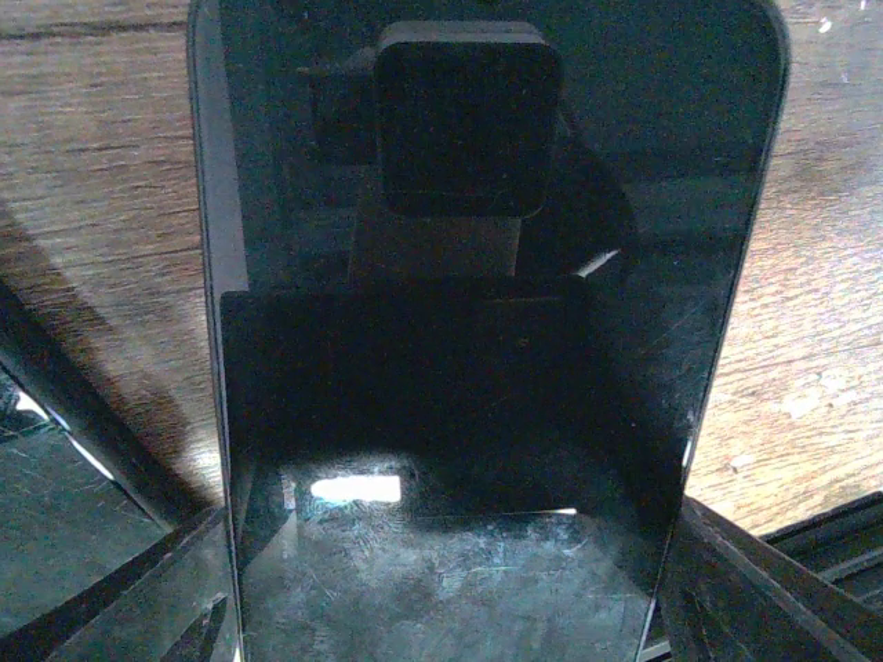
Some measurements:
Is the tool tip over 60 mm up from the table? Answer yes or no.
no

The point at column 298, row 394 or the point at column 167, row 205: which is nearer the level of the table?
the point at column 167, row 205

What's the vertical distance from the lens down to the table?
about 93 mm

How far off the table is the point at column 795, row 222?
about 0 mm

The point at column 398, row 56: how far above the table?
about 27 mm

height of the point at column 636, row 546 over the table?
about 48 mm

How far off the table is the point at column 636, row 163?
about 35 mm

